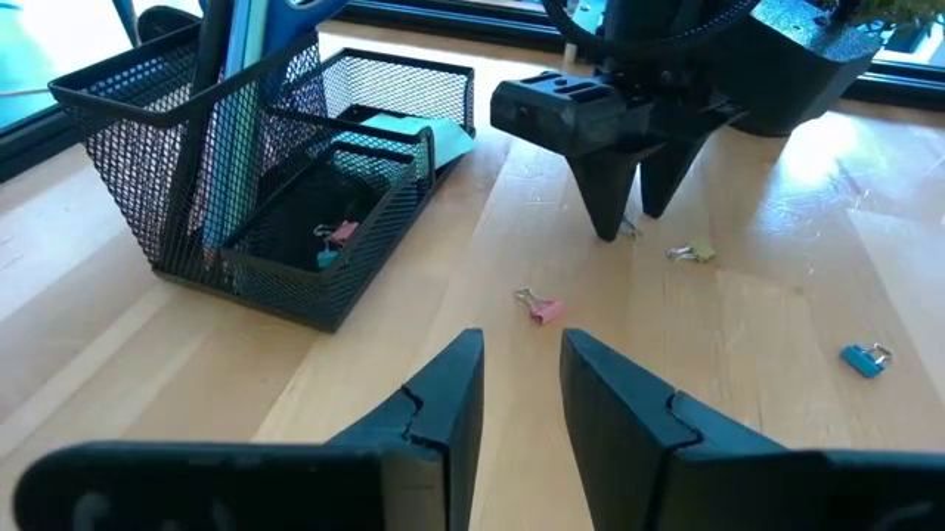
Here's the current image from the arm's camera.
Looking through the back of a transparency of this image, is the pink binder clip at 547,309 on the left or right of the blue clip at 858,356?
Right
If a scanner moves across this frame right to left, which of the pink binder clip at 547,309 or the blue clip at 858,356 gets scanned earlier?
The blue clip
